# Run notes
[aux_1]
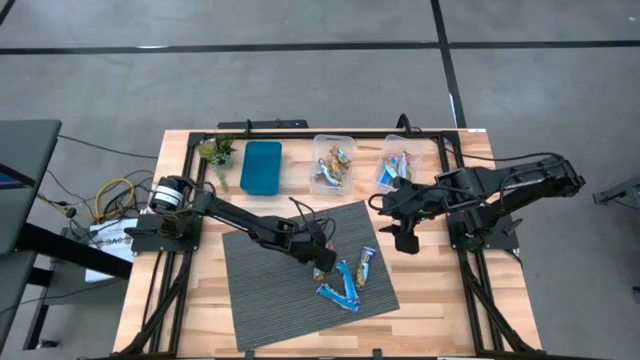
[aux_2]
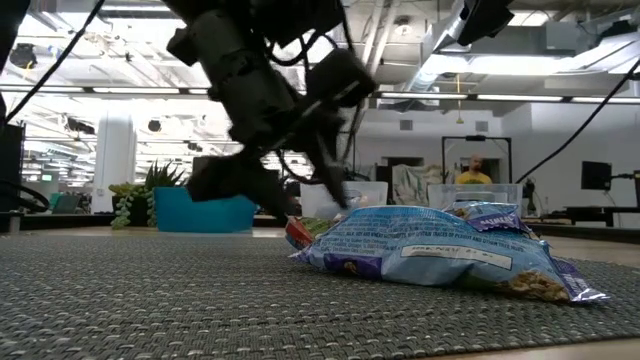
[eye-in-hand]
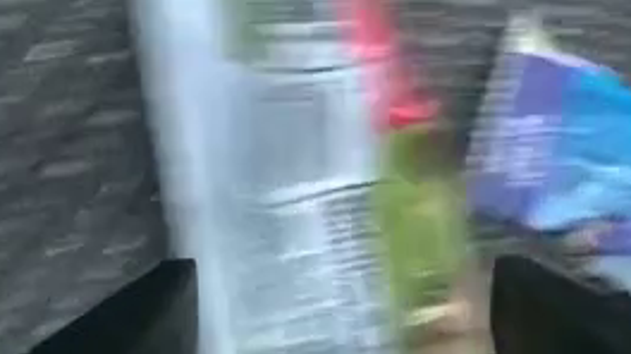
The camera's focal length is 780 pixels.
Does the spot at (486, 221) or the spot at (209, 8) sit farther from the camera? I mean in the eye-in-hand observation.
the spot at (486, 221)
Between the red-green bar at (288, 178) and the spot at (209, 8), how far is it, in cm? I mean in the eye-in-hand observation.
2.5 cm
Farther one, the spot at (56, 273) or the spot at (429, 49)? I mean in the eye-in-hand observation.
the spot at (429, 49)
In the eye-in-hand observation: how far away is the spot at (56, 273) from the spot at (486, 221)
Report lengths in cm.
8.1 cm
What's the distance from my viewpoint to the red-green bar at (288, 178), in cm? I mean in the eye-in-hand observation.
10.5 cm
